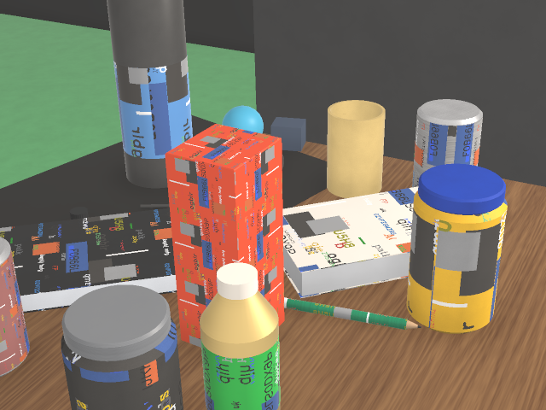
**Question:** is the point at x=185, y=317 closer than 50 cm to the camera
**Answer:** no

**Question:** Let me check the distance from the mug @ x=355, y=148 to the jar @ x=455, y=248. (in cm)
**Answer:** 28.2 cm

**Question:** What's the spatial distance between the box @ x=224, y=216 and the bottle @ x=240, y=344 (cm)?
**Answer:** 11.2 cm

**Question:** In this photo, does the jar @ x=455, y=248 lie less than 30 cm from the point the shot was taken from?
**Answer:** no

